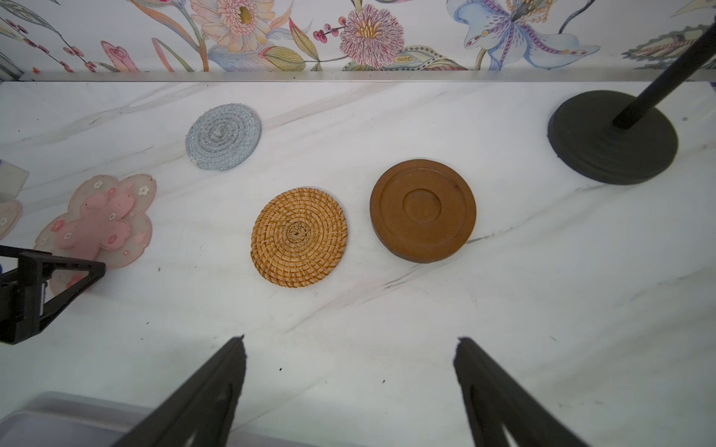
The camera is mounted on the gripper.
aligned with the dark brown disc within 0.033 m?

No

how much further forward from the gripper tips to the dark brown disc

0.18 m

